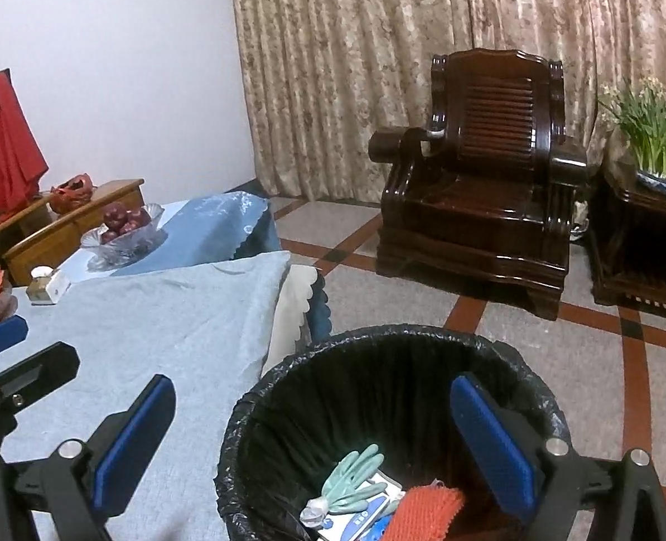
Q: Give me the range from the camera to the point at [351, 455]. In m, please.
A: 0.454 meters
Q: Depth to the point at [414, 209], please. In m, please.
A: 1.303 meters
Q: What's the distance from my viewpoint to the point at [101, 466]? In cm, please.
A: 6.1 centimeters
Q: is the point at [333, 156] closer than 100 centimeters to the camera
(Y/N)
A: N
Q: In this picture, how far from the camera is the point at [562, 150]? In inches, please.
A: 35.8 inches
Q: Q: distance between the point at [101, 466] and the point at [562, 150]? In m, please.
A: 1.270 meters
